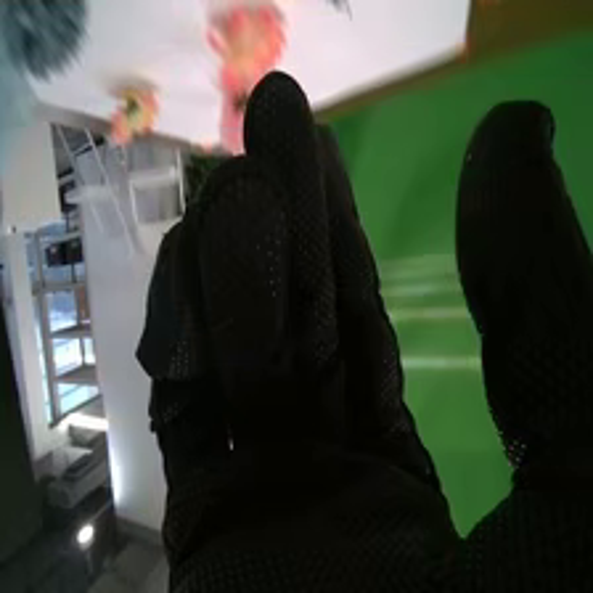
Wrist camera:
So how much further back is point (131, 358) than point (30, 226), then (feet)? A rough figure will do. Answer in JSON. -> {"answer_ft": 4}
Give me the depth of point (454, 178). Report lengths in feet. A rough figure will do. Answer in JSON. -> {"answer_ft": 4}
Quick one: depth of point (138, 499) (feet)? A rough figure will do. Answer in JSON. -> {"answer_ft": 11}
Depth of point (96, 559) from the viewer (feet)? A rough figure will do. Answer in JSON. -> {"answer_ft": 11}
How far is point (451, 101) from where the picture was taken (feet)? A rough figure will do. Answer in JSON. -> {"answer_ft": 4}
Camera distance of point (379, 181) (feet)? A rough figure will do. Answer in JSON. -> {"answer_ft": 4}
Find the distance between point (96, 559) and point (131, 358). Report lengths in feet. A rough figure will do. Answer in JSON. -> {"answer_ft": 5}
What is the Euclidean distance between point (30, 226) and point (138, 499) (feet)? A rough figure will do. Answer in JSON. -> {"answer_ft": 7}
